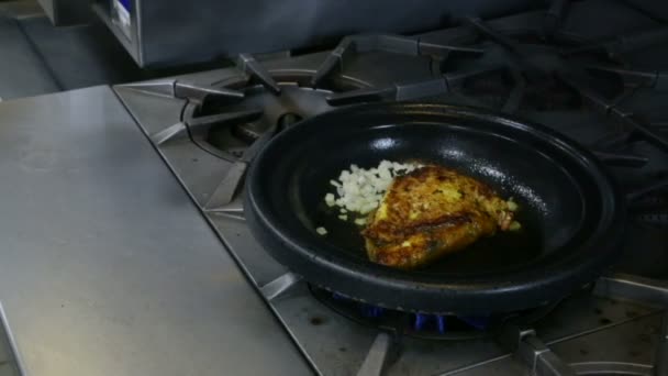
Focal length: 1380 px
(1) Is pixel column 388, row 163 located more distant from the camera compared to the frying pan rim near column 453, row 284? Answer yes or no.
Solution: Yes
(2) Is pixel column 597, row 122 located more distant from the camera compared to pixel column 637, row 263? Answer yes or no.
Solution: Yes
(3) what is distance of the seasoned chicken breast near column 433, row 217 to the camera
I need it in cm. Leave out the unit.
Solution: 120
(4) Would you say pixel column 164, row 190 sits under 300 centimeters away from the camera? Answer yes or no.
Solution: Yes
